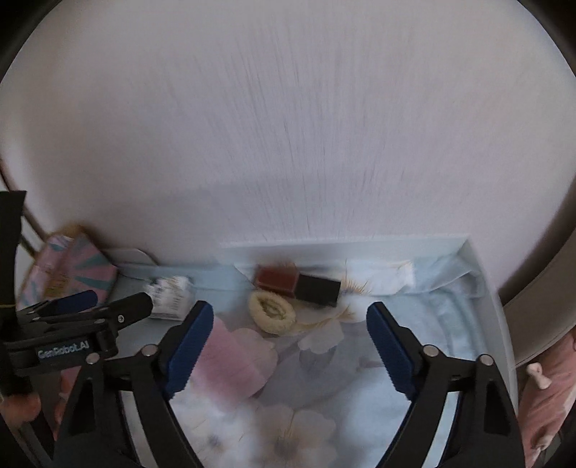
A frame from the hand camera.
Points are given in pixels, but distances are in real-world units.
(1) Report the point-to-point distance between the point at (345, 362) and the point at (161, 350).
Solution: The estimated distance from the point at (161, 350) to the point at (345, 362) is 5.1 inches.
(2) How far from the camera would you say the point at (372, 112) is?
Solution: From the lens, the point at (372, 112) is about 4.0 inches away.
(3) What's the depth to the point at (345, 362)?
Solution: The distance from the camera to the point at (345, 362) comes out to 5.8 inches.
